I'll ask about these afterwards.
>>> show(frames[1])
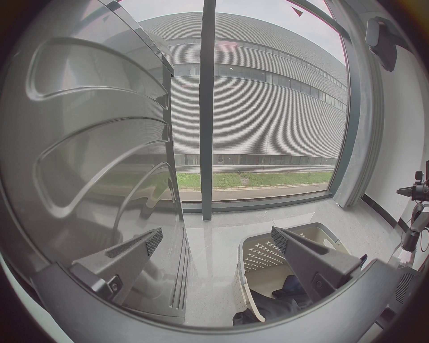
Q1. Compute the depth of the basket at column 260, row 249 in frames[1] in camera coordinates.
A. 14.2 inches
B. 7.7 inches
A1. A

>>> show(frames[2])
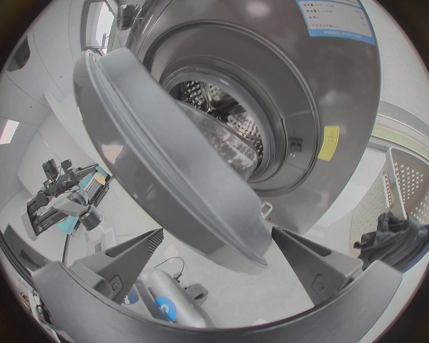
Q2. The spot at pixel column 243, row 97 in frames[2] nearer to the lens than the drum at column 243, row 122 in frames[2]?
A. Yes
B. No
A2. A

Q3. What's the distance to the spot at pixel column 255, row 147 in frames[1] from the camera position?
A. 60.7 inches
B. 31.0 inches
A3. B

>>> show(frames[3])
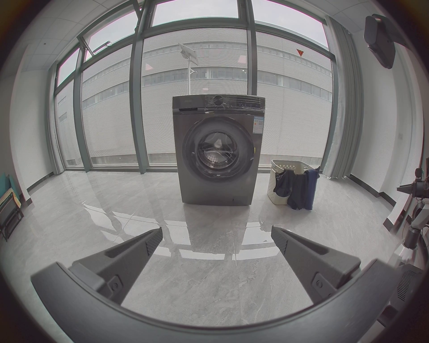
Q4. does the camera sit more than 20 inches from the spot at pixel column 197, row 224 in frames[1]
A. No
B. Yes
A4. B

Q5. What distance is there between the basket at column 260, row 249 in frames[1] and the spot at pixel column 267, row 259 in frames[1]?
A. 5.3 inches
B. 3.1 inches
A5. A

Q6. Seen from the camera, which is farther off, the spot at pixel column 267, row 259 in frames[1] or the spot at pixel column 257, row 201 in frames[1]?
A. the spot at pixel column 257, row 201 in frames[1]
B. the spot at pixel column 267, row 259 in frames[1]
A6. A

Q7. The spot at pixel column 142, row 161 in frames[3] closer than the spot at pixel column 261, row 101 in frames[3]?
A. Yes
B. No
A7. B

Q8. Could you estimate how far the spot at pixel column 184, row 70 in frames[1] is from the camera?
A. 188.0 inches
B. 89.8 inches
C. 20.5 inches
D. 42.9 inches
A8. C

